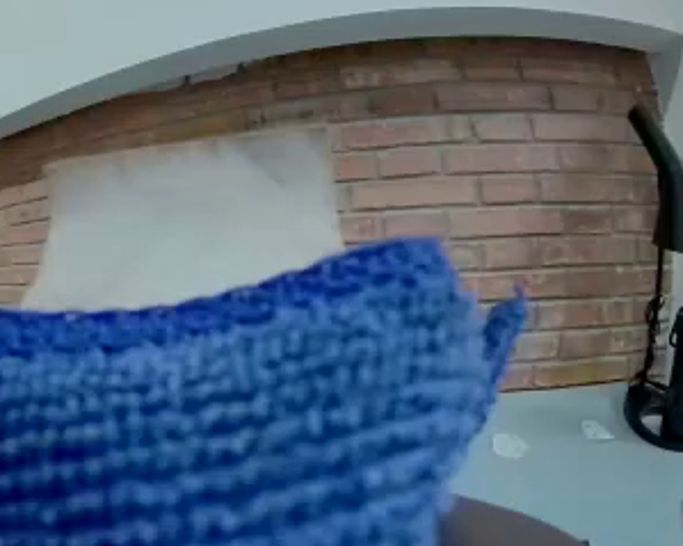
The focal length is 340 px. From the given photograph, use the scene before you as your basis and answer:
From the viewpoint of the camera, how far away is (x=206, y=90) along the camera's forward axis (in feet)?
2.080

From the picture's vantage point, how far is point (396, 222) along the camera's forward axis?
66.7 centimetres

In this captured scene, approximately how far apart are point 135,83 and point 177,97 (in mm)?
99

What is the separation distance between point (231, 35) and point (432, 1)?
33.2 centimetres

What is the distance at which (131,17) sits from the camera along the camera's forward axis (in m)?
0.480

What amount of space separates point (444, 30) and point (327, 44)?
208 mm

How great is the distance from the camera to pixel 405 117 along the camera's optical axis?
651mm

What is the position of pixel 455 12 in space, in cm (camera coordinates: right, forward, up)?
(21.5, 51.2, 41.3)

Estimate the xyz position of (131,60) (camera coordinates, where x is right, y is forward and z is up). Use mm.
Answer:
(-353, 487, 401)

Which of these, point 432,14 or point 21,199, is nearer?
point 432,14

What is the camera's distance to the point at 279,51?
0.573 meters

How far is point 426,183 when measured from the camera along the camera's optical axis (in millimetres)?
662

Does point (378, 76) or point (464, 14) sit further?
point (378, 76)

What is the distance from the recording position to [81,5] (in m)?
0.469

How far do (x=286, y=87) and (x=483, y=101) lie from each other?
1.246ft

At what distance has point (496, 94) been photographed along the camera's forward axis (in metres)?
0.651

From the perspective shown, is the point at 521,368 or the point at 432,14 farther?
the point at 521,368

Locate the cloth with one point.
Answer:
(165,535)
